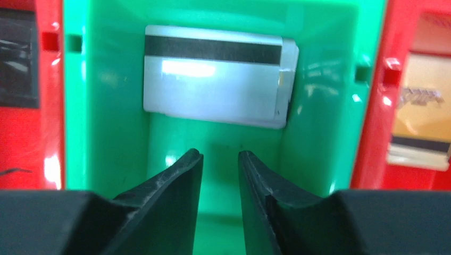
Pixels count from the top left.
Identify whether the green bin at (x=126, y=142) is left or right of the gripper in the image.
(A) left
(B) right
A
